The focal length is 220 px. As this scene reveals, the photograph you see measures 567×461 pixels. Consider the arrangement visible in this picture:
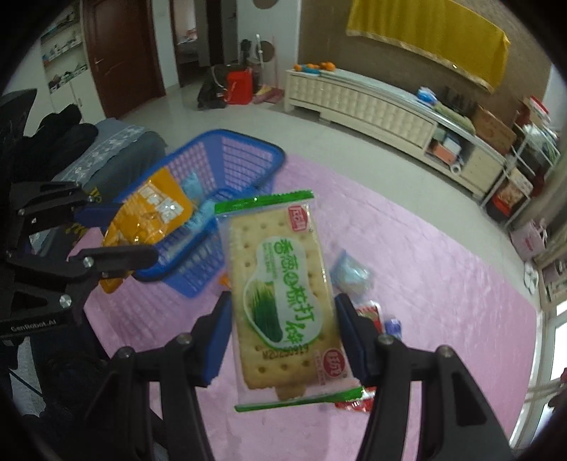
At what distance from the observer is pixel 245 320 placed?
11.1 cm

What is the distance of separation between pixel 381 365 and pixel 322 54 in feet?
6.582

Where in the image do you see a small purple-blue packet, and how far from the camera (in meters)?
(393, 328), 0.263 meters

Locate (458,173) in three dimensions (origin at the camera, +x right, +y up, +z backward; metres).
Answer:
(1.191, 0.463, -1.091)

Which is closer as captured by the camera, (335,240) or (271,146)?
(271,146)

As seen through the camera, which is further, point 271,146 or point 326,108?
point 326,108

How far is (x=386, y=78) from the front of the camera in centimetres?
117.2

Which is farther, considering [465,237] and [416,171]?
[416,171]

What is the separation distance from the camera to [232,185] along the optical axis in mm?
415

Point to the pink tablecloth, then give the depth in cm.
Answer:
[443, 284], 32.0 cm

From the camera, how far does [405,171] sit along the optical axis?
1.188 metres

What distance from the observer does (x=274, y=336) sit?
107 mm

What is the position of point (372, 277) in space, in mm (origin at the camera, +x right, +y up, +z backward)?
(139, -59, -327)

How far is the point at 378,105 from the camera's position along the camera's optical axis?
3.700 ft

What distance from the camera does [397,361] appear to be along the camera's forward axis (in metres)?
0.061

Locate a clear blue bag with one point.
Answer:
(349, 275)

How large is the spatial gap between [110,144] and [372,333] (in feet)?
3.145

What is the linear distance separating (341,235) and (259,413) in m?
0.308

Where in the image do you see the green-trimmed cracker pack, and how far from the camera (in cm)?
[284, 294], 11.7 cm

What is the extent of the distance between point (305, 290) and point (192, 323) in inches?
9.12

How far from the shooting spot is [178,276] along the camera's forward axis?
0.226m
